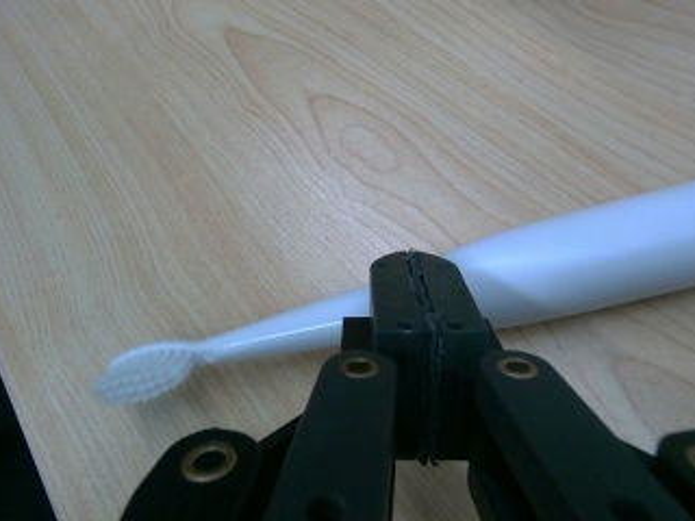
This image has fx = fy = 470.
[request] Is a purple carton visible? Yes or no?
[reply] No
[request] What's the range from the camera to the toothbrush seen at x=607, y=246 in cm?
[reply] 10.9 cm
